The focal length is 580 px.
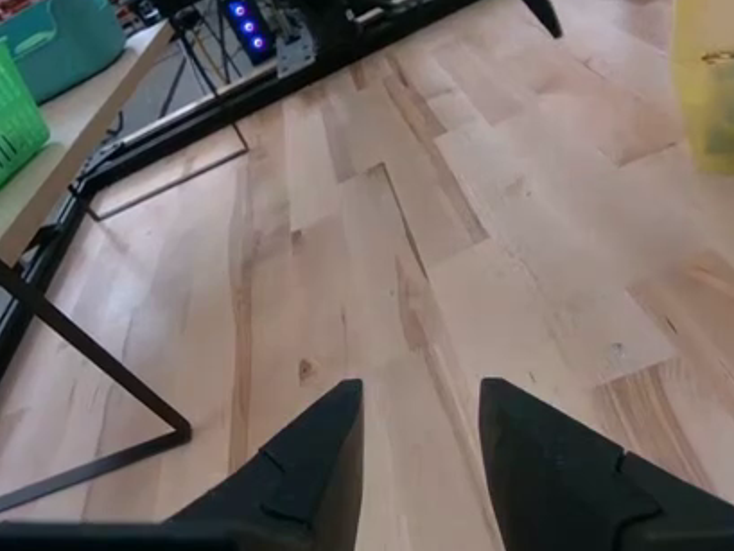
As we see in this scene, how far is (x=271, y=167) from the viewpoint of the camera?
0.573 m

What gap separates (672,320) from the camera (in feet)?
0.831

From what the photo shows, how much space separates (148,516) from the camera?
0.295 m

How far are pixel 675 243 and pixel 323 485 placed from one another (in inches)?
10.80

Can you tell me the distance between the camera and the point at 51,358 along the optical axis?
1.547 ft

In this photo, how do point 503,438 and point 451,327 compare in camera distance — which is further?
point 451,327

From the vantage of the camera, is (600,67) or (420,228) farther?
(600,67)

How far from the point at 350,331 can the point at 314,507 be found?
0.914 feet

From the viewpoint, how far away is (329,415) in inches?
3.40

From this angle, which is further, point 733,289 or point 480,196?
point 480,196

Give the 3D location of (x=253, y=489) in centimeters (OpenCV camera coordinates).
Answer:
(-1.3, 2.4, 6.4)

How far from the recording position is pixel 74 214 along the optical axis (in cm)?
68.5

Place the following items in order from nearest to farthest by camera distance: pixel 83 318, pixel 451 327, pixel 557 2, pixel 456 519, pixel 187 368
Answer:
pixel 456 519 < pixel 451 327 < pixel 187 368 < pixel 83 318 < pixel 557 2

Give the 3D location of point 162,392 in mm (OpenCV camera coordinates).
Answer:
(-131, 75, 371)

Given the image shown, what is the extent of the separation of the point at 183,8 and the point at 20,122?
83.9cm

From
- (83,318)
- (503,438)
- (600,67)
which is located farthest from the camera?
(83,318)

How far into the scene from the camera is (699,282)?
262 millimetres

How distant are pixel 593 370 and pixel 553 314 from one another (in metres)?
0.040

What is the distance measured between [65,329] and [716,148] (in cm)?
34.4

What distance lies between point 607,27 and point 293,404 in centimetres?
41.2

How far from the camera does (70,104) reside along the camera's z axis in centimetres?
42.8

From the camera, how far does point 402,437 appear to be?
26.6cm

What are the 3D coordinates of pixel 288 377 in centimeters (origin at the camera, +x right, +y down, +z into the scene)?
(-4.5, 5.9, 33.0)
